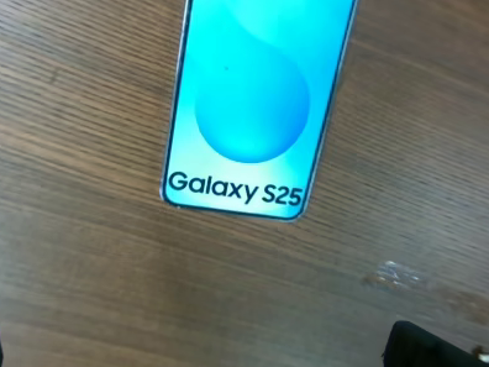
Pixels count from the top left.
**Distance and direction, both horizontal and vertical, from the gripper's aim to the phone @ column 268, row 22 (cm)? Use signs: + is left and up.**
(-2.9, +6.5)

